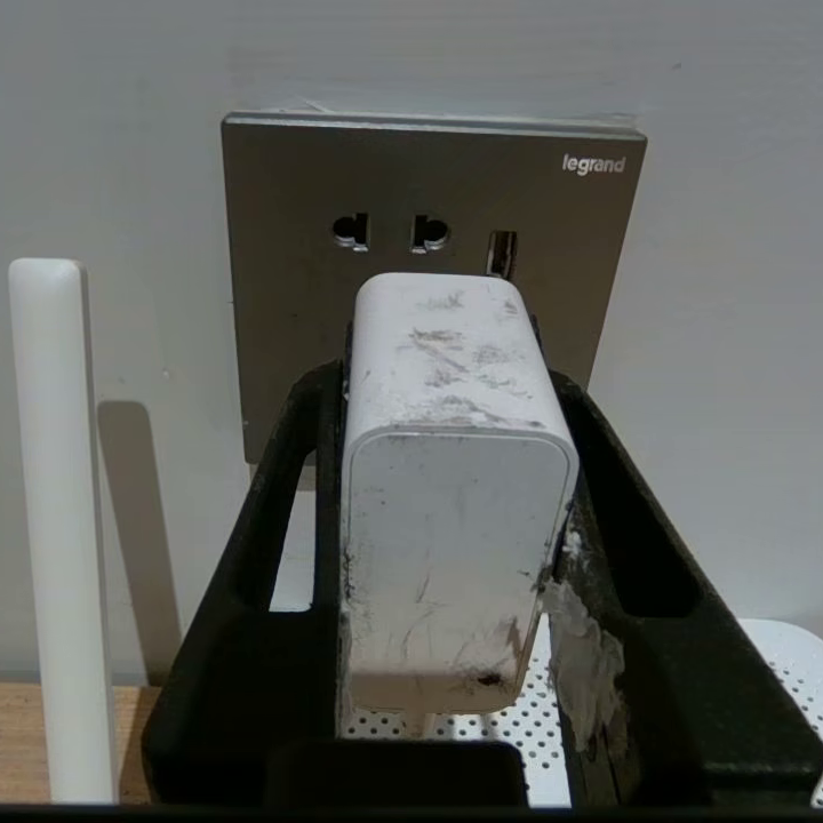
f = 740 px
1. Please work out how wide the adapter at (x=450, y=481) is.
3.0 cm or so.
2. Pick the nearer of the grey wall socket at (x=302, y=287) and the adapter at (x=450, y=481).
The adapter is in front.
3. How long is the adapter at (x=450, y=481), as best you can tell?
It measures roughly 7.1 cm.
